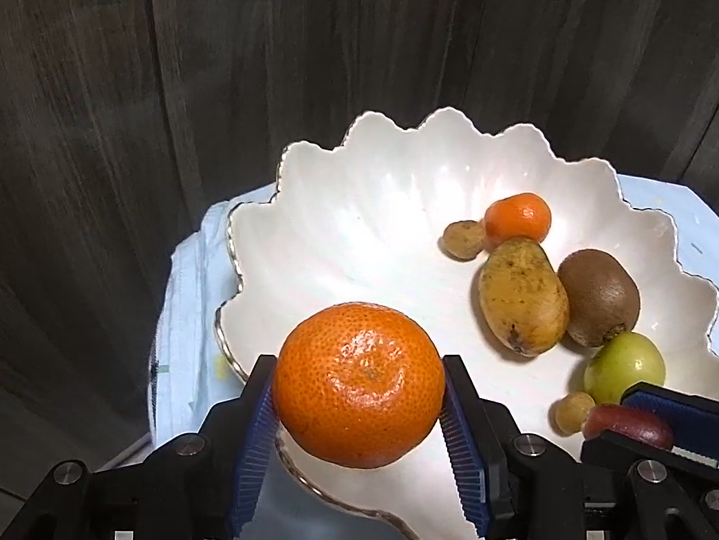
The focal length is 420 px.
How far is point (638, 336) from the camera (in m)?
0.19
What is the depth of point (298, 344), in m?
0.10
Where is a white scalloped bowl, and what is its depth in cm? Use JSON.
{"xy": [354, 220], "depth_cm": 26.0}
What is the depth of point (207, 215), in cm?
29.3
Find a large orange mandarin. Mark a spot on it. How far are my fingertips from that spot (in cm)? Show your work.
Where the fingertips would meet: pixel (357, 368), depth ≈ 13.1 cm
Large orange mandarin: pixel (358, 378), depth ≈ 9.4 cm
Ahead = object depth − fingertip depth = 9.4 − 13.1 = -3.7 cm
Right of the fingertips ≈ 0.0 cm
Down from the fingertips ≈ -0.7 cm
Distance = √(ahead² + right² + down²) = √((-3.7)² + 0.0² + (-0.7)²) = 3.8 cm
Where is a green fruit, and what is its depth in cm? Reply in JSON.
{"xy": [629, 359], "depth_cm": 18.0}
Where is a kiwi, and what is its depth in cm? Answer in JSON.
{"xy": [603, 294], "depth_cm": 20.8}
